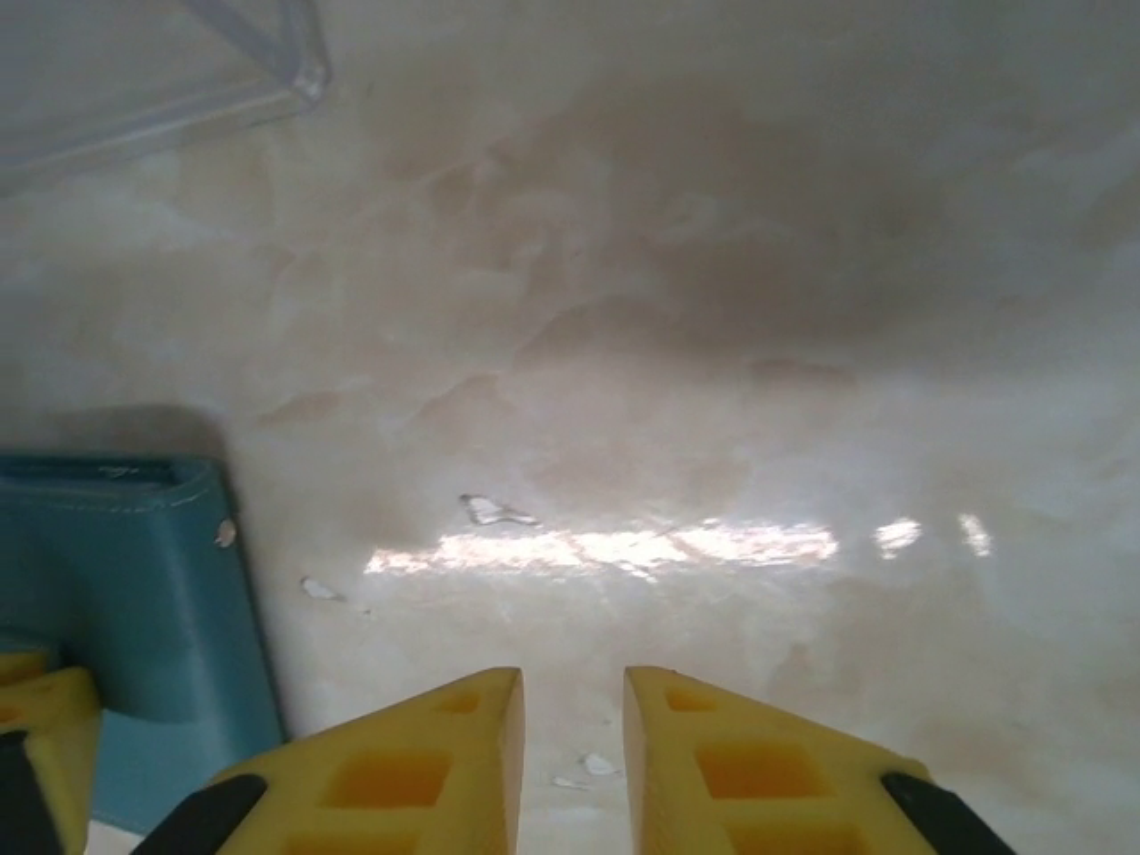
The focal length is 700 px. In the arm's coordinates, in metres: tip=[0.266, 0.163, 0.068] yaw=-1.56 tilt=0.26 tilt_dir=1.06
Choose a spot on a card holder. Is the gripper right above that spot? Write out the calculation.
Card holder: at (134, 608)
Where the gripper would land: (635, 513)
Gap right in the picture ≈ -0.109 m
Gap up in the picture ≈ -0.022 m
Picture right, in the arm's axes = (cos(yaw), sin(yaw)) = (cos(-1.56), sin(-1.56)) = (0.011, -1.000)
Picture up, in the arm's axes = (-sin(yaw), cos(yaw)) = (1.000, 0.011)
Move = gap right × picture right + gap up × picture up = -0.109 × (0.011, -1.000) + (-0.022) × (1.000, 0.011) = (-0.023, 0.109) m
Target = tip + move = (0.266, 0.163) + (-0.023, 0.109) = (0.243, 0.272) m
Distance to move = √((-0.023)² + 0.109²) = 0.111 m
Lined up (within 0.02 m)? 0.111 ≥ 0.02, so no
